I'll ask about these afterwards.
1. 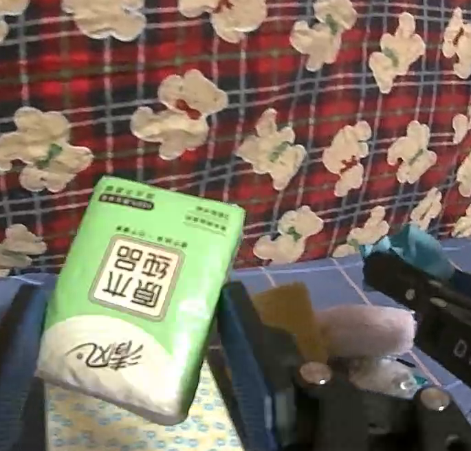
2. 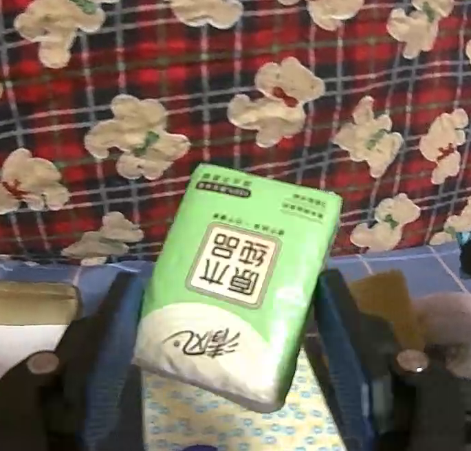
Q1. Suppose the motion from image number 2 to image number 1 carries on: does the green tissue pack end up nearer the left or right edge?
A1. Left.

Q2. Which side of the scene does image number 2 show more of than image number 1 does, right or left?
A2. Left.

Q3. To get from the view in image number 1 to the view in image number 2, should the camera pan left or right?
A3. Left.

